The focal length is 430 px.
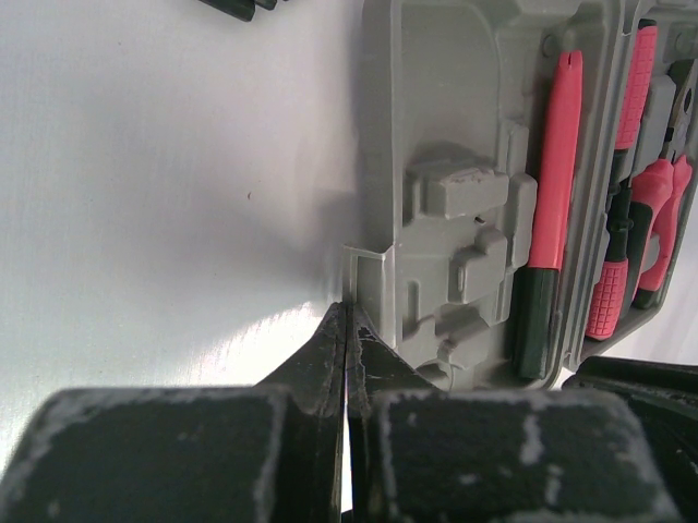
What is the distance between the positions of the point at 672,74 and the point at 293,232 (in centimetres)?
23.4

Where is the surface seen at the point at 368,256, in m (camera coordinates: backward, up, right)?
(-0.141, 0.002, 0.005)

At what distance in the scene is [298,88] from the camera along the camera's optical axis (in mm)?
130

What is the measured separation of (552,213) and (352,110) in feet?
0.345

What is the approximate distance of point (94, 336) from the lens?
0.388ft

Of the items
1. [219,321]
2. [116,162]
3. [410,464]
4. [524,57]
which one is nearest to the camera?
[410,464]

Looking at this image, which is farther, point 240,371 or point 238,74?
point 240,371

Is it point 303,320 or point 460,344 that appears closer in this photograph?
point 303,320

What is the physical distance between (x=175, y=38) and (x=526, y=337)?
202 millimetres

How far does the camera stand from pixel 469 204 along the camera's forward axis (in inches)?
6.23

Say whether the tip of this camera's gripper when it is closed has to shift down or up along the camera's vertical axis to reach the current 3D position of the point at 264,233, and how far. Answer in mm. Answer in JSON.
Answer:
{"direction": "up", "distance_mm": 28}

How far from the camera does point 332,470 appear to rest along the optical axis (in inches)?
2.39

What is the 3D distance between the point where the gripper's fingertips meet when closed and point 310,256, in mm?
24

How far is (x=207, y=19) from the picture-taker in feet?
0.362

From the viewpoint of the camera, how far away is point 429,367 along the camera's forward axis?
194 millimetres

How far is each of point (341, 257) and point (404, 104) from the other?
0.059m

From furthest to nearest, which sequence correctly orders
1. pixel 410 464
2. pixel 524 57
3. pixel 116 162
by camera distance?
1. pixel 524 57
2. pixel 116 162
3. pixel 410 464

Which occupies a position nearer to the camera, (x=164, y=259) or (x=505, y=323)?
(x=164, y=259)

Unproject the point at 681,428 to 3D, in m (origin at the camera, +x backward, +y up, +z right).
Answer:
(-0.164, -0.065, 0.128)

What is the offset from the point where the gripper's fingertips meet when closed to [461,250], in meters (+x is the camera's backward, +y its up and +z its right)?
(-0.029, 0.024, 0.048)

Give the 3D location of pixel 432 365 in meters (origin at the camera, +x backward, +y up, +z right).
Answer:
(-0.196, -0.048, 0.037)

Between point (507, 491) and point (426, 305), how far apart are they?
5.97 inches

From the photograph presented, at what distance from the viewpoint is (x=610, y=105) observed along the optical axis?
18.7cm

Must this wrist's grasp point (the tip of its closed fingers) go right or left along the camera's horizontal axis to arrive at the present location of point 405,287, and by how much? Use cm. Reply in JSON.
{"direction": "right", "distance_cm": 2.3}

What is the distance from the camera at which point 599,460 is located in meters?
0.031

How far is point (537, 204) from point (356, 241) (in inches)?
3.57

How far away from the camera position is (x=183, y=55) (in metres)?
0.110
